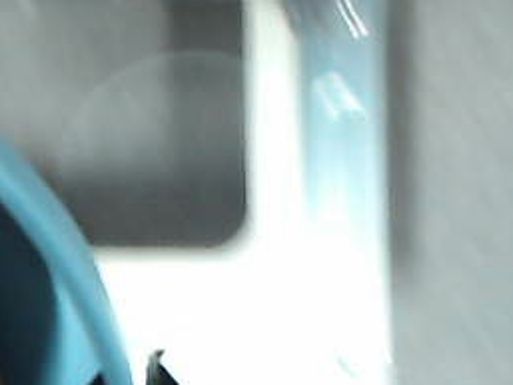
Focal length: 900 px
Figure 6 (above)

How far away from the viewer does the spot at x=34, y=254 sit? 0.137 metres.
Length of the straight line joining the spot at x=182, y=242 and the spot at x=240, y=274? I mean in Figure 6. 0.049 metres.
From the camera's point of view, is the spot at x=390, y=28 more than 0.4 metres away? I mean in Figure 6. No.
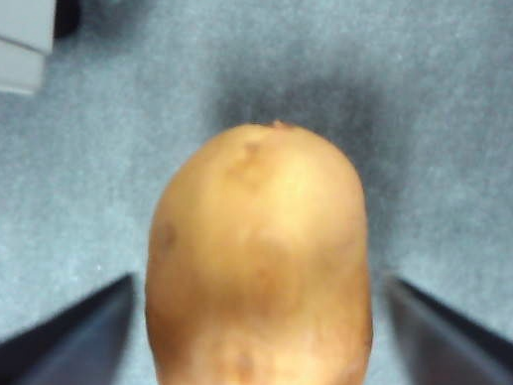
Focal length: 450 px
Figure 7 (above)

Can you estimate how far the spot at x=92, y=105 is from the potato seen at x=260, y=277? 0.106 metres.
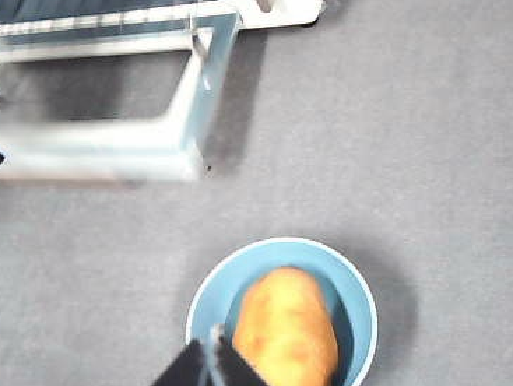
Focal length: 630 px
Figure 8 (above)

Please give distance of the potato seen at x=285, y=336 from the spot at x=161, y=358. 0.125 metres.
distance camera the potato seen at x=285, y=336 0.374 metres.
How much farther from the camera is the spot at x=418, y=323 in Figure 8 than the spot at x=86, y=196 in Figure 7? 0.249 metres.
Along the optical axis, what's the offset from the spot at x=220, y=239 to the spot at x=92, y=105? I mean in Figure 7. 0.067 metres.
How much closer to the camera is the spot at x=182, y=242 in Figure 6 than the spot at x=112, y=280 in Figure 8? 0.203 metres.
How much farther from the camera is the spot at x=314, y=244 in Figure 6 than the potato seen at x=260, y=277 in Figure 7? 0.154 metres.
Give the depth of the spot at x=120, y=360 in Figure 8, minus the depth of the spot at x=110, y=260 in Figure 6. 0.206 metres.
